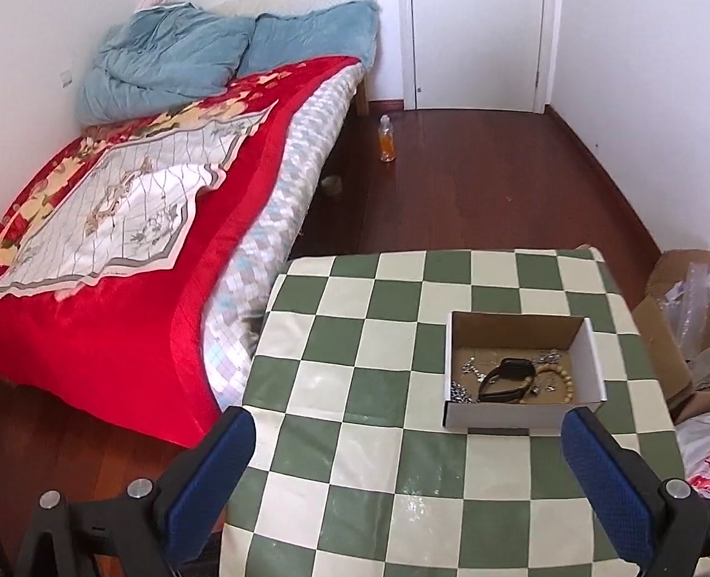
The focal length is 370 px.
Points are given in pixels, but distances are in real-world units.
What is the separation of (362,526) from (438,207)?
1.287 meters

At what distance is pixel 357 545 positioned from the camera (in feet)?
1.072

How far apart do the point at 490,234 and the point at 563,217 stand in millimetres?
356

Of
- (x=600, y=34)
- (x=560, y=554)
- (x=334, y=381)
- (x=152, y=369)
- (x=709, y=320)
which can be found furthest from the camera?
(x=600, y=34)

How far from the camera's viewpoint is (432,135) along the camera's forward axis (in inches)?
75.71

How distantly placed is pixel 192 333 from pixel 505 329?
0.433 metres

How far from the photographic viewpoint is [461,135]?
74.73 inches

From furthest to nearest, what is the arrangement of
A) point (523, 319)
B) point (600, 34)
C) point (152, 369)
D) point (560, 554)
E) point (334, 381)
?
point (600, 34)
point (152, 369)
point (334, 381)
point (523, 319)
point (560, 554)

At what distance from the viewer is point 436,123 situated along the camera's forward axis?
2.032 meters

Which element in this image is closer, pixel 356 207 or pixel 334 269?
pixel 334 269

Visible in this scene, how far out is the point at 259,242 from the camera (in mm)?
684

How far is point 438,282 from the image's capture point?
0.563 metres

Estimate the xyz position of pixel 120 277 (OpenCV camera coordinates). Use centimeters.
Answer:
(-43.3, -2.4, 58.7)

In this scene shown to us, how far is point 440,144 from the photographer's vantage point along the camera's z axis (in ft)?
6.016

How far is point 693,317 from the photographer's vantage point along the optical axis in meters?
0.710

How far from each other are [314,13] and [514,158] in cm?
137.7

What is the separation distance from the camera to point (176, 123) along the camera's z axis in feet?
4.387

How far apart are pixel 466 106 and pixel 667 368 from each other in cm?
204.3

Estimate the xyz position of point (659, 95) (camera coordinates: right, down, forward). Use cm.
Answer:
(105.3, -71.9, 86.4)

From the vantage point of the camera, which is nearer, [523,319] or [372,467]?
[372,467]

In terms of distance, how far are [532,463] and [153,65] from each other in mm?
2137

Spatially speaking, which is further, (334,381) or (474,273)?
(474,273)

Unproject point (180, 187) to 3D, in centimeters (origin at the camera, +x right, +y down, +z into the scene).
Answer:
(-43.6, -24.6, 82.5)
